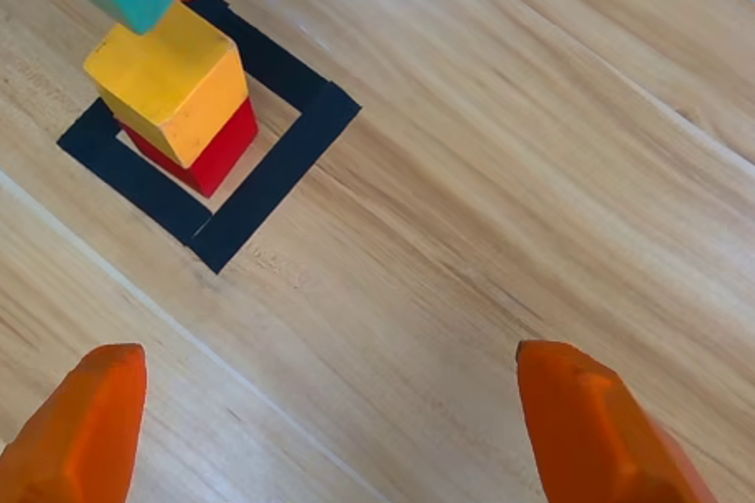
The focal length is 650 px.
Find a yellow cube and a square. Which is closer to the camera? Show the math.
Yellow cube: pixel (172, 83), depth: about 22.0 cm
Square: pixel (216, 236), depth: about 29.4 cm
Depths: 22.0 < 29.4
Closer to the camera: yellow cube
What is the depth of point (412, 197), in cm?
29.2
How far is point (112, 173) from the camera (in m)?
0.30
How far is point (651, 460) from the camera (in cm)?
10.1
